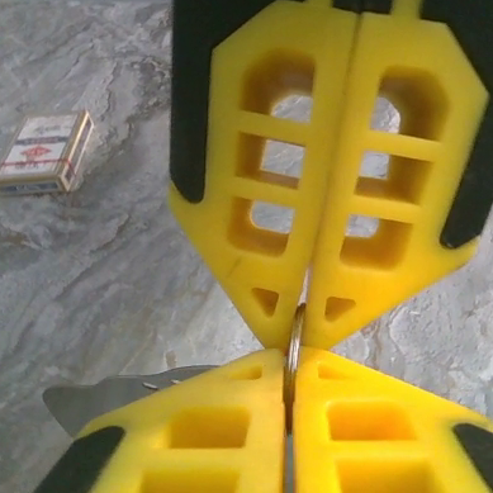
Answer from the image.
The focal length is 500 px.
The small patterned card box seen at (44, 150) sits 37.6 cm from the gripper's fingertips.
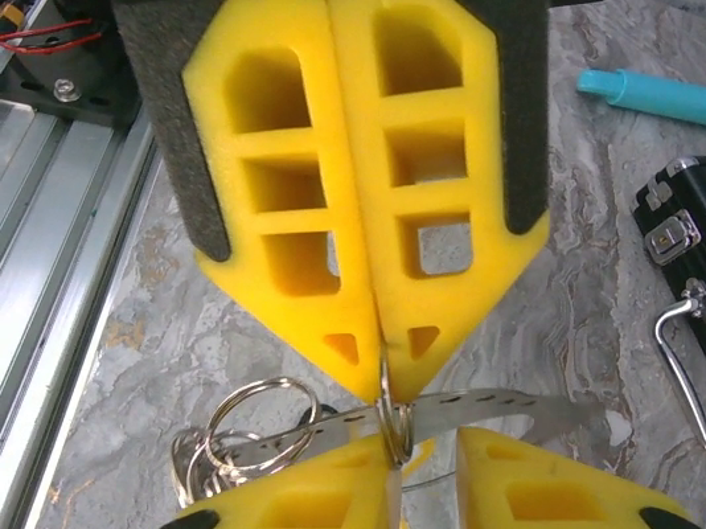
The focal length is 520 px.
The flat perforated metal blade seen at (529, 411) sits 22.1 cm from the gripper's fingertips.
